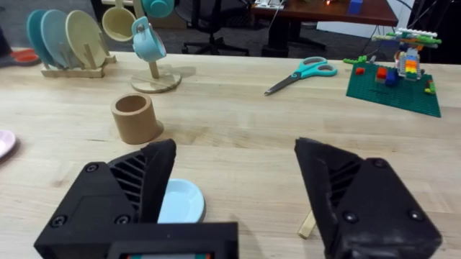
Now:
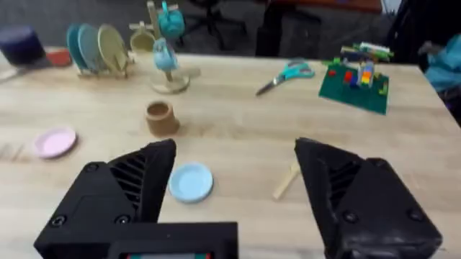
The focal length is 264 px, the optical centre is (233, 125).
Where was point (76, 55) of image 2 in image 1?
[38, 46]
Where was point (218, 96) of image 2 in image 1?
[216, 95]
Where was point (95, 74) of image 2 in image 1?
[63, 71]
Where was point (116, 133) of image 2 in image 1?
[74, 139]
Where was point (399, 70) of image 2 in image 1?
[443, 68]
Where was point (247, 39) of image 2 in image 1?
hidden
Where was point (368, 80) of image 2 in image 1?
[415, 70]
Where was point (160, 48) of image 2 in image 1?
[141, 27]
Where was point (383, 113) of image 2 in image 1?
[437, 115]
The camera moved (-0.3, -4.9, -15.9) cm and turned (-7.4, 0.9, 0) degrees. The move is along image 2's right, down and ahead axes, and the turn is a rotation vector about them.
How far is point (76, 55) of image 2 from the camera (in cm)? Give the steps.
Match in image 1: (38, 46)
Lens distortion: small
With the camera's turn undone = (38, 46) rotated by (7.4, -0.9, 0) degrees = (22, 6)
Parallax in x = 22 - 76 = -54 px
Pixels from centre = 22 - 233 = -211 px
Depth = (focal length * move right - pixels from centre * move ahead) / parallax = (264 * (-0.3) - (-211) * (-15.9)) / (-54) = (-79.2 - 3354.9) / (-54) = -3434.1 / (-54) = 63.6 cm
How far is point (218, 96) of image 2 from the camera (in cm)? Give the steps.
Match in image 1: (216, 95)
Lens distortion: small
With the camera's turn undone = (216, 95) rotated by (7.4, -0.9, 0) degrees = (211, 60)
Parallax in y = 60 - 96 = -36 px
Pixels from centre = 60 - 125 = -65 px
Depth = (focal length * move down - pixels from centre * move ahead) / parallax = (264 * (-4.9) - (-65) * (-15.9)) / (-36) = (-1293.6 - 1033.5) / (-36) = -2327.1 / (-36) = 64.6 cm
